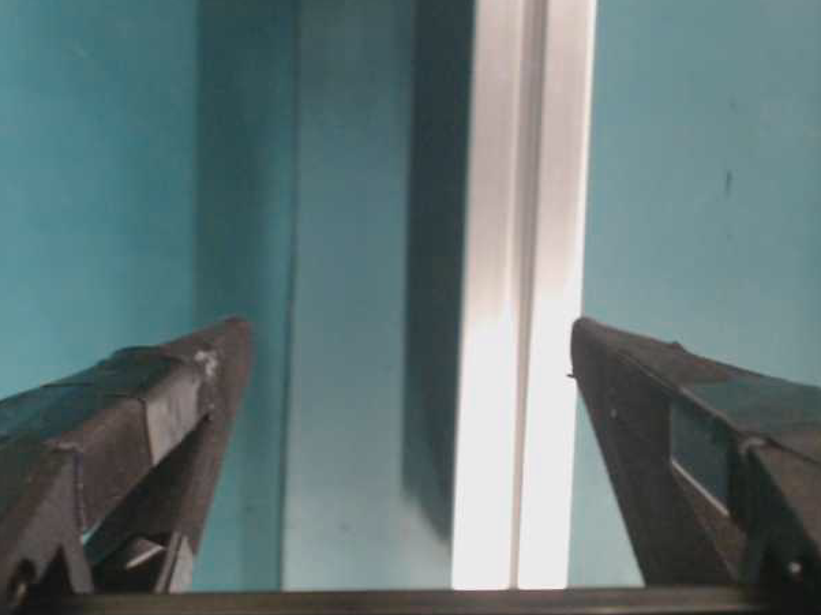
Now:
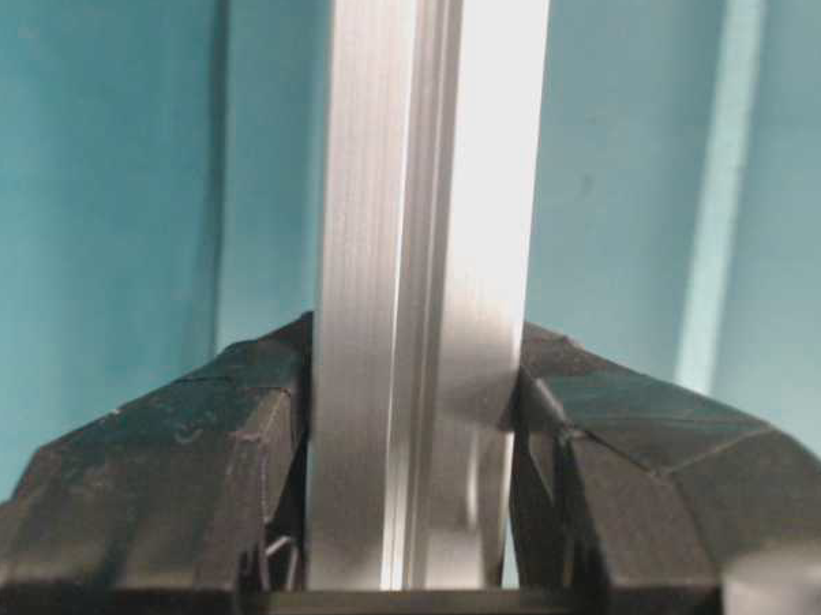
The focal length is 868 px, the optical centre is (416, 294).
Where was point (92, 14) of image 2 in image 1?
[99, 31]
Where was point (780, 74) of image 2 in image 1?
out of view
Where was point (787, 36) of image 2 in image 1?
out of view
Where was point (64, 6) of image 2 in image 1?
[67, 24]
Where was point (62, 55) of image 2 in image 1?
[66, 81]
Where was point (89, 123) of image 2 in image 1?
[100, 158]
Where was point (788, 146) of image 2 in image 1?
out of view
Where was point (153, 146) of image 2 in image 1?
[174, 181]
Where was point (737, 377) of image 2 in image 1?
out of view
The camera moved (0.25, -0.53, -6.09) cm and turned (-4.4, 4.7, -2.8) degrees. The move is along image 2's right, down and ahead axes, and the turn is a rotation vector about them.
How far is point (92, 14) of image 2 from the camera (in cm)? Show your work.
Match in image 1: (99, 31)
Lens distortion: small
Corrected for the turn = (99, 31) rotated by (4.4, -4.7, 2.8) degrees = (21, -72)
Shift in y = -72 - 14 = -86 px
Pixels from centre = -72 - 294 = -366 px
Depth = (focal length * move down - pixels from centre * move ahead) / shift = (868 * (-0.53) - (-366) * (-6.09)) / (-86) = (-460.04 - 2228.94) / (-86) = -2688.98 / (-86) = 31.3 cm
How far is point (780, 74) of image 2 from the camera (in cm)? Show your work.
Match in image 1: out of view, so can't triangulate
Estimated depth: about 30.6 cm
